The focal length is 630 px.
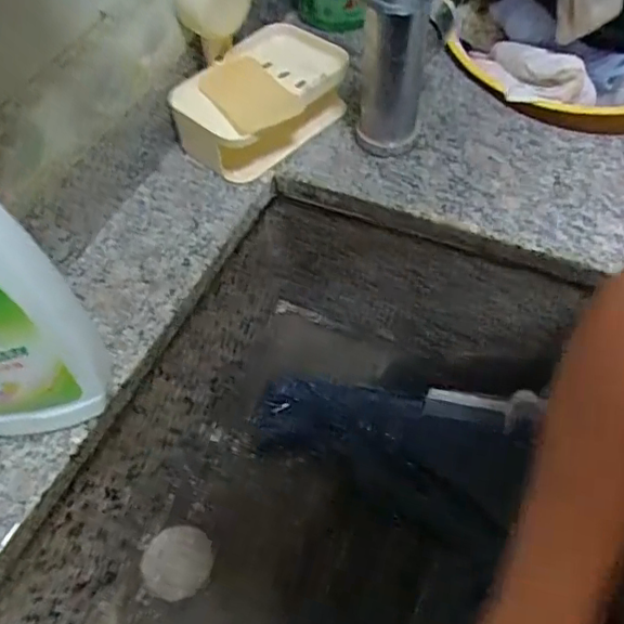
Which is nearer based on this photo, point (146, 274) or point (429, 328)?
point (146, 274)

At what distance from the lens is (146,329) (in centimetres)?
41.0

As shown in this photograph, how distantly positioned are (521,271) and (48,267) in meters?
0.326

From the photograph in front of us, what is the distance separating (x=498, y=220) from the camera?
45.5 cm

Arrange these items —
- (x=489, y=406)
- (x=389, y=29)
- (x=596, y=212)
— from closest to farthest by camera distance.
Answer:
1. (x=389, y=29)
2. (x=596, y=212)
3. (x=489, y=406)

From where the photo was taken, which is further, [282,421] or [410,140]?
[282,421]

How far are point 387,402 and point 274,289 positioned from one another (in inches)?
6.17

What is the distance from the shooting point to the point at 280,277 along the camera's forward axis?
605 millimetres

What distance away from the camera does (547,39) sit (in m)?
0.548

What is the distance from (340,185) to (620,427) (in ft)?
0.846

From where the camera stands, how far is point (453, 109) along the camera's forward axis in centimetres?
52.9

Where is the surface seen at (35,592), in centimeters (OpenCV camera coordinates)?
(-17.4, 17.6, 39.4)

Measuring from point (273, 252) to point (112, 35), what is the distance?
0.234m

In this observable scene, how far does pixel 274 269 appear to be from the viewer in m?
0.598

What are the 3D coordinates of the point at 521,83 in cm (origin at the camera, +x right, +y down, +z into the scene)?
(18.1, -19.7, 54.1)

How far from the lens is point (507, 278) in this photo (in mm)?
478

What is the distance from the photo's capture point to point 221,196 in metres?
0.478

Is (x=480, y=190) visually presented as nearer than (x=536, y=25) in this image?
Yes

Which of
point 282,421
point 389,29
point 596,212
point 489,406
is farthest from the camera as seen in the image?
point 282,421

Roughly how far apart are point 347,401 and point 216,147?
254mm

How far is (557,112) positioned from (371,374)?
11.84 inches

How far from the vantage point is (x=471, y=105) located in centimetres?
52.8

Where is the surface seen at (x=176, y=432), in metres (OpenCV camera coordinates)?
(-0.111, 0.098, 0.510)
